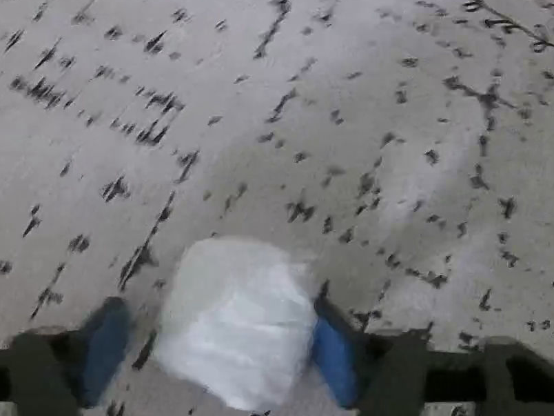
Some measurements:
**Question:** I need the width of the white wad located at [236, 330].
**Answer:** It measures about 42 mm.

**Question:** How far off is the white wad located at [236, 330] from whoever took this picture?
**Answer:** It's about 129 mm away.

